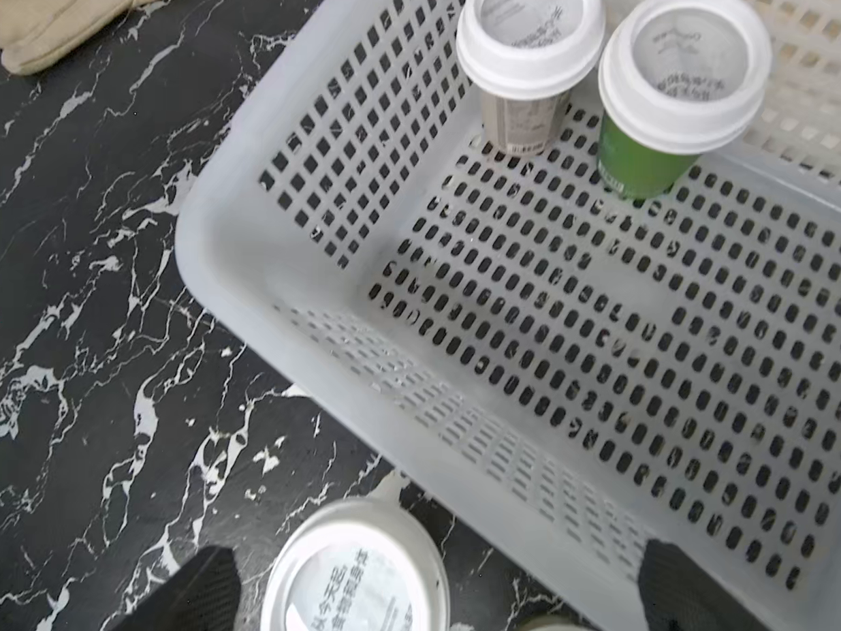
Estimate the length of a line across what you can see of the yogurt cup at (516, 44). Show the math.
Actual size ≈ 6.5 cm
Opposite edges: (460, 16), (584, 78)
Size in the image = sqrt((584 - 460)^2 + (78 - 16)^2) = 139 px
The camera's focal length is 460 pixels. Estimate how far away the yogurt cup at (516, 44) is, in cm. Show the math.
Depth = focal length * actual size / size in the image = 460 * 6.5 / 139 = 21.5 cm
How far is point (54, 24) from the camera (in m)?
0.36
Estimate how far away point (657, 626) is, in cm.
8.7
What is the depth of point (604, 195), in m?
0.27
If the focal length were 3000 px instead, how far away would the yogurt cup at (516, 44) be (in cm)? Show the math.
Depth = focal length * actual size / size in the image = 3000 * 6.5 / 139 = 140.3 cm
